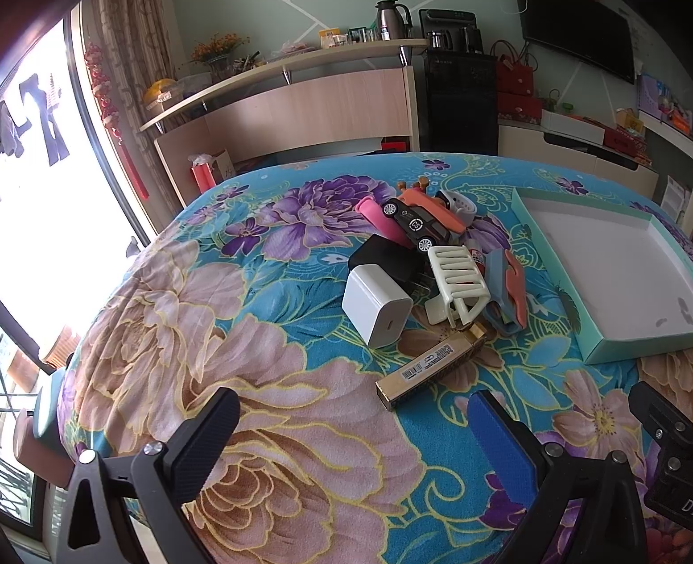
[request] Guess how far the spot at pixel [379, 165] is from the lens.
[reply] ~0.433 meters
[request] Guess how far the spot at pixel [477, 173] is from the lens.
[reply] ~0.367 meters
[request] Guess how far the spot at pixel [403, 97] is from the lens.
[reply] ~1.165 meters
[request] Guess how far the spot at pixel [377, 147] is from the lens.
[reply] ~1.499 meters
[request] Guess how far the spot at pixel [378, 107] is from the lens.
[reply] ~1.229 meters
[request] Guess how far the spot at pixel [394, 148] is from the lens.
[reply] ~1.381 meters
